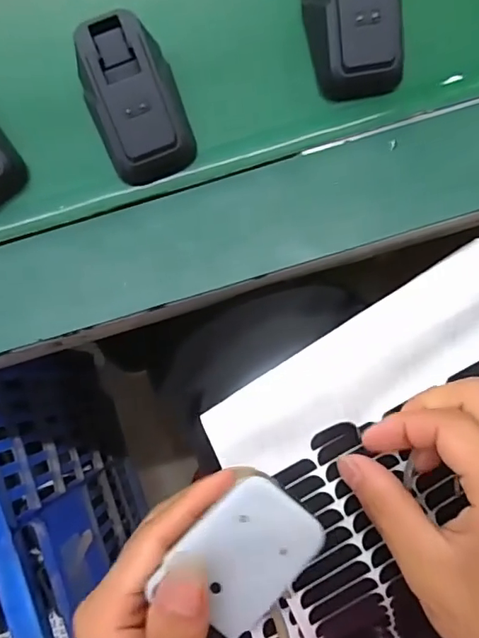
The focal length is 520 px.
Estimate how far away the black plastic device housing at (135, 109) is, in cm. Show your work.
Edges: (101, 16), (161, 179)
Actual span ≈ 8.2 cm
Apparent span = √((161 − 101)² + (179 − 16)²) = 174 px
Depth = focal length × actual span / apparent span = 520 × 8.2 / 174 = 24.5 cm
